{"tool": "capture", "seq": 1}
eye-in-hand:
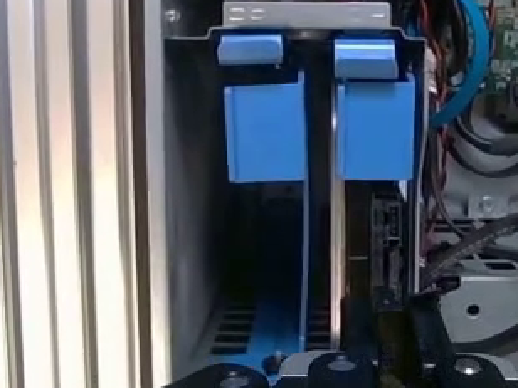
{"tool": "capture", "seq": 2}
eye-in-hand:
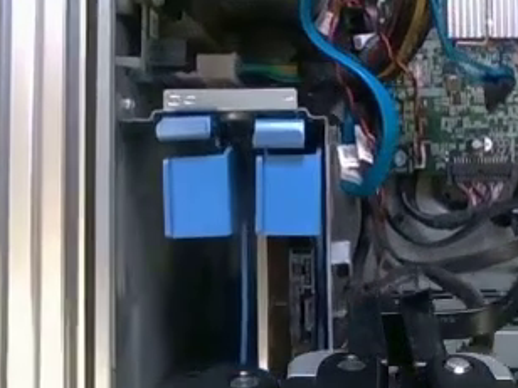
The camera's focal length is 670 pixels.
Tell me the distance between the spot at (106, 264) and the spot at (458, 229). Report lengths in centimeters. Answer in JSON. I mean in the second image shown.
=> {"answer_cm": 20.0}
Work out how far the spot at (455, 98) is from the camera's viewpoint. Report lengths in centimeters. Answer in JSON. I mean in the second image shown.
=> {"answer_cm": 34.0}
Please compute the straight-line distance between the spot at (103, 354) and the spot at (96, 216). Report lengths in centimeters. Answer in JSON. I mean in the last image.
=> {"answer_cm": 4.3}
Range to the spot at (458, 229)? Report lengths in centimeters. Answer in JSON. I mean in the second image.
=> {"answer_cm": 34.7}
